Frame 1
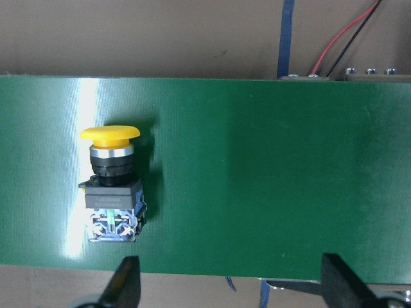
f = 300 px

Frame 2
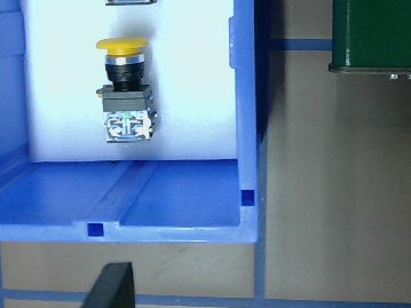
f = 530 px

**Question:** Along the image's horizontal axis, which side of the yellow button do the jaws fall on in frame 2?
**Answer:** Right

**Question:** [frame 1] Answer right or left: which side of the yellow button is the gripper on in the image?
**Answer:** Right

